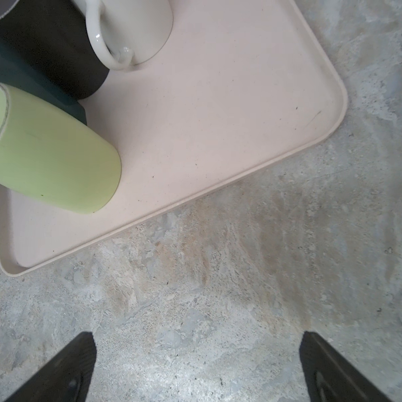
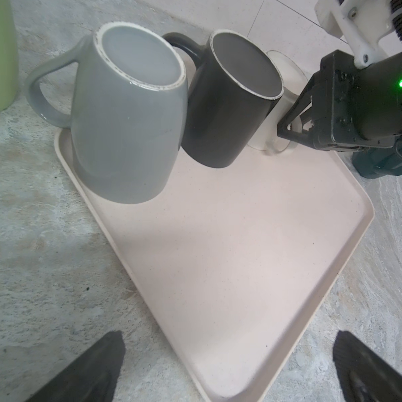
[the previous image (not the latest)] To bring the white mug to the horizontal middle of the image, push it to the right.
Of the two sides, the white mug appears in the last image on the right.
